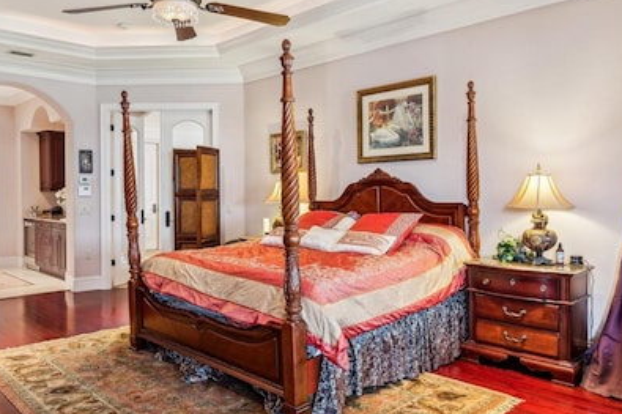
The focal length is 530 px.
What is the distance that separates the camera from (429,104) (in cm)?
478

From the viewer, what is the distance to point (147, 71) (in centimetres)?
652

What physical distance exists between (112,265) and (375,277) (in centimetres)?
447

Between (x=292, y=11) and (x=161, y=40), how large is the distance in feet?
5.88

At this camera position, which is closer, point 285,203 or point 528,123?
point 285,203

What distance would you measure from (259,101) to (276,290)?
3906 millimetres

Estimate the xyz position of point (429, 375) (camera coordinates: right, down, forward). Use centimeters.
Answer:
(81, 116, 373)

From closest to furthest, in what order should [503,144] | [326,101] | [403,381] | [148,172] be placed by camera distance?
[403,381] < [503,144] < [326,101] < [148,172]

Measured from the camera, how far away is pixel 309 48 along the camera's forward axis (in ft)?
18.7

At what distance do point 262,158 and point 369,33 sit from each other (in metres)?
2.09

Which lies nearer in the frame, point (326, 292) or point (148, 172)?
point (326, 292)

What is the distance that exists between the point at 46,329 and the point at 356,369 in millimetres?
3145

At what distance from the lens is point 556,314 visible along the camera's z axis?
3589 mm

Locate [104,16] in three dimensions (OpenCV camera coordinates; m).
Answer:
(-2.09, -1.93, 5.28)

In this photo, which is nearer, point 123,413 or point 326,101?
point 123,413

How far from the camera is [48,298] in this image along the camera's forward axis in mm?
6101

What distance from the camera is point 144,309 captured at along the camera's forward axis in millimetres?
4099

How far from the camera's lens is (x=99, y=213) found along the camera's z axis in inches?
261

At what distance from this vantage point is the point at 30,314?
17.7ft

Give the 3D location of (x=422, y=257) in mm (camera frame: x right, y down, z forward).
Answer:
(800, 361, 3881)

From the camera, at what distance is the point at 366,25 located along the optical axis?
4.98m

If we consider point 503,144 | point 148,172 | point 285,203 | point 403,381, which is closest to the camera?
point 285,203

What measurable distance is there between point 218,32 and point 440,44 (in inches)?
98.7
